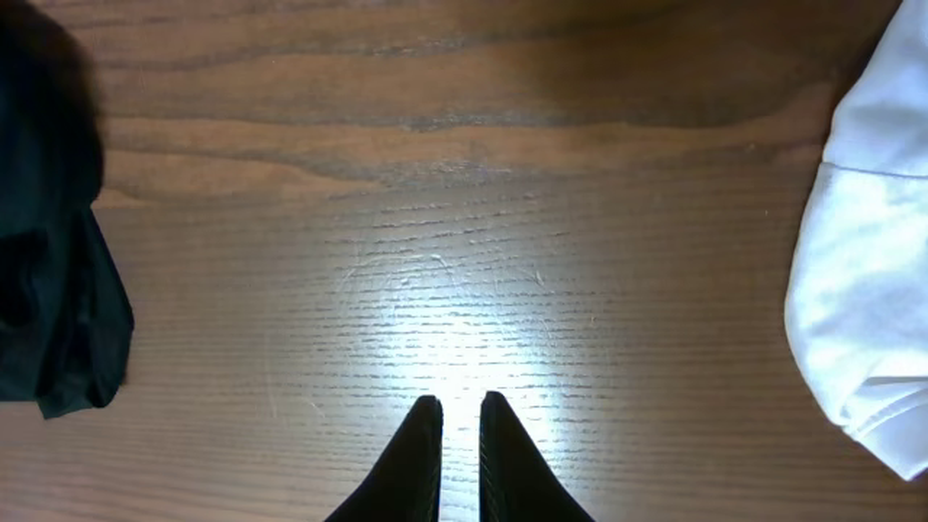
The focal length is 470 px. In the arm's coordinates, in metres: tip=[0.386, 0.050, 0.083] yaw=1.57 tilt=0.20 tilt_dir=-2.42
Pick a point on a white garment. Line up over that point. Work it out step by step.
White garment: pixel (859, 280)
Spot straight below the gripper: (493, 282)
Gap right in the image ≈ 0.120 m
Gap up in the image ≈ 0.012 m
Image right, in the arm's axes = (cos(yaw), sin(yaw)) = (cos(1.57), sin(1.57)) = (0.001, 1.000)
Image up, in the arm's axes = (-sin(yaw), cos(yaw)) = (-1.000, 0.001)
Move = gap right * image right + gap up * image up = 0.120 * (0.001, 1.000) + 0.012 * (-1.000, 0.001) = (-0.012, 0.120) m
New position = tip + move = (0.386, 0.050) + (-0.012, 0.120) = (0.374, 0.170) m
Length of the move = sqrt((-0.012)^2 + 0.120^2) = 0.121 m
Lined up before moving (within 0.02 m)? 0.121 >= 0.02, so no
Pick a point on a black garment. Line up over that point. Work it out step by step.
Black garment: pixel (65, 312)
Spot straight below the gripper: (493, 282)
Gap right in the image ≈ -0.197 m
Gap up in the image ≈ -0.023 m
Image right, in the arm's axes = (cos(yaw), sin(yaw)) = (cos(1.57), sin(1.57)) = (0.001, 1.000)
Image up, in the arm's axes = (-sin(yaw), cos(yaw)) = (-1.000, 0.001)
Move = gap right * image right + gap up * image up = -0.197 * (0.001, 1.000) + (-0.023) * (-1.000, 0.001) = (0.023, -0.197) m
New position = tip + move = (0.386, 0.050) + (0.023, -0.197) = (0.409, -0.147) m
Length of the move = sqrt(0.023^2 + (-0.197)^2) = 0.198 m
Lined up before moving (within 0.02 m)? 0.198 >= 0.02, so no
